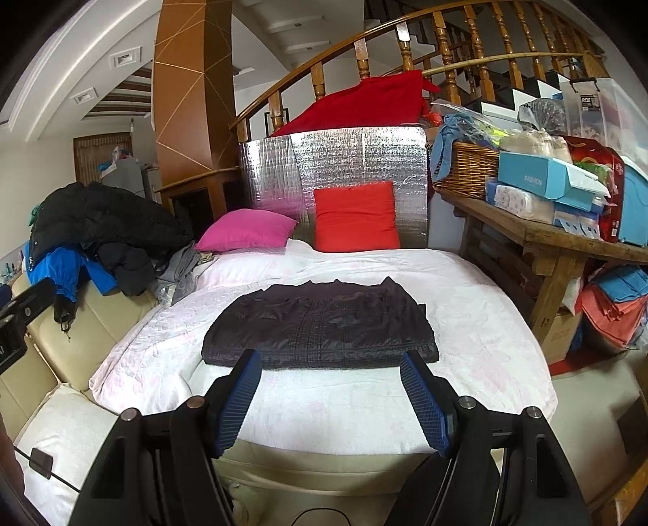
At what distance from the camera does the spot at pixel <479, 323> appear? approx. 55.6cm
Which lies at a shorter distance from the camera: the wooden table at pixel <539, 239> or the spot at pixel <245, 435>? the spot at pixel <245, 435>
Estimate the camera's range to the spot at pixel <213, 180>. approx. 106.8cm
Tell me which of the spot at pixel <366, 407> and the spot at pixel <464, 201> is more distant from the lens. the spot at pixel <464, 201>
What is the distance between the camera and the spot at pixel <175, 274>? approx. 82.6cm
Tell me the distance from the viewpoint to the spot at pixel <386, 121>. approx. 99.0cm
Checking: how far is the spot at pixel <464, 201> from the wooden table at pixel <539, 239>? approx. 43.9cm
